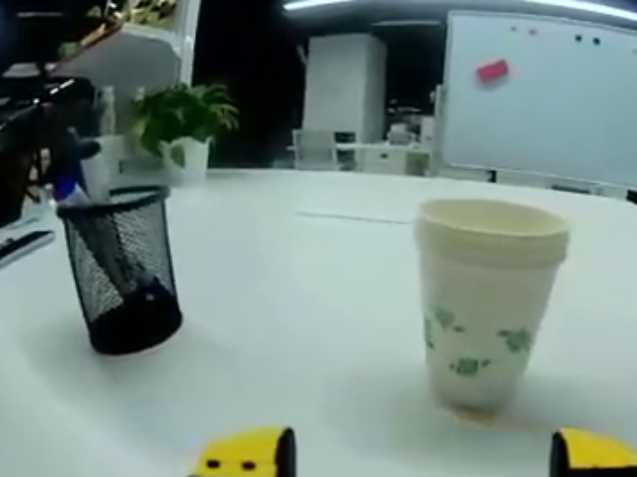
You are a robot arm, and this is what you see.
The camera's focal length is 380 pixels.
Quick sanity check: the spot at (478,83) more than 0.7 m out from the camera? Yes.
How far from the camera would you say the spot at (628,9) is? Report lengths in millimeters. About 2398 mm.
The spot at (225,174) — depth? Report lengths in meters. About 1.273 m.
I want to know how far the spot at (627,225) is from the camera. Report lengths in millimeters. About 527 mm.
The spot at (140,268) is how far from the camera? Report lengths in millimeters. About 228 mm.
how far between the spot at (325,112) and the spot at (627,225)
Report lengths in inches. About 222.3 in.
